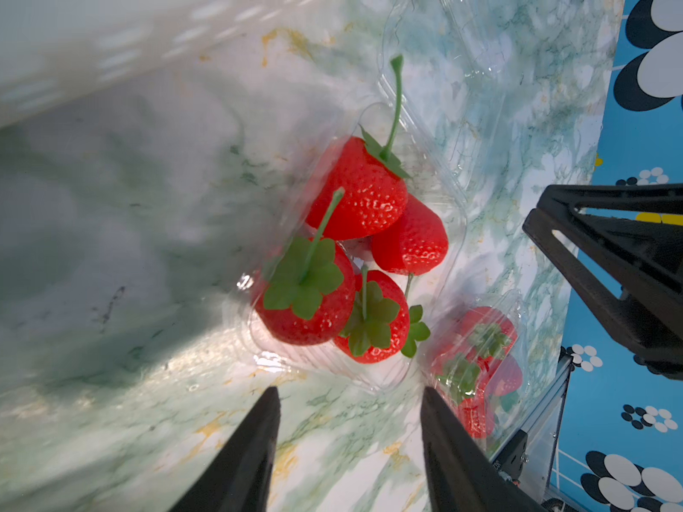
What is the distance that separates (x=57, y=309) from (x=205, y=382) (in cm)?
5.6

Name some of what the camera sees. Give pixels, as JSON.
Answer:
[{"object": "open clear container", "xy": [322, 370]}]

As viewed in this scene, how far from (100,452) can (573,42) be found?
0.450 metres

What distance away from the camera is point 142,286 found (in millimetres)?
98

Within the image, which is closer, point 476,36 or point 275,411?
point 275,411

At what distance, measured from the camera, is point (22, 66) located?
0.070 m

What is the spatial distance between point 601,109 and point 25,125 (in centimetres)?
56.1

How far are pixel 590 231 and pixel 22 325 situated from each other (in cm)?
23.0

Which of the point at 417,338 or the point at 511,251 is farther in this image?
the point at 511,251

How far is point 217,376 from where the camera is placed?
0.122 metres

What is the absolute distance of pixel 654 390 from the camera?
0.468 meters

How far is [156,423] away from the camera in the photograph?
4.38 inches

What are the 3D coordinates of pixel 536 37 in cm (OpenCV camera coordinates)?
(16.3, -17.1, 23.0)

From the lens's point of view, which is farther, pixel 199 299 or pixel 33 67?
pixel 199 299

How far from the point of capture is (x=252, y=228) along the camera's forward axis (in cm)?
11.7

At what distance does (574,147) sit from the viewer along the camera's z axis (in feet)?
1.128

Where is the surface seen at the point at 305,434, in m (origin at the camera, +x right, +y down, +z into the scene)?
(-0.019, 0.090, 0.161)

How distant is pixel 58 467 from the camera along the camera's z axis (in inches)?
3.77
